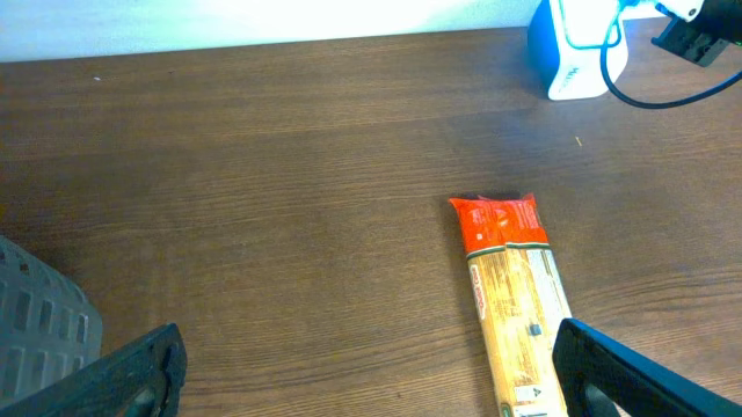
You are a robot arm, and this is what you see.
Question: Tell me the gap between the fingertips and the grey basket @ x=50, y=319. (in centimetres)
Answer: It measures 28.0 centimetres.

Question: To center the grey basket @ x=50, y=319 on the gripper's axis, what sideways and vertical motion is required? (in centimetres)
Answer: It's 22.3 centimetres to the left and 11.0 centimetres down in the gripper's frame.

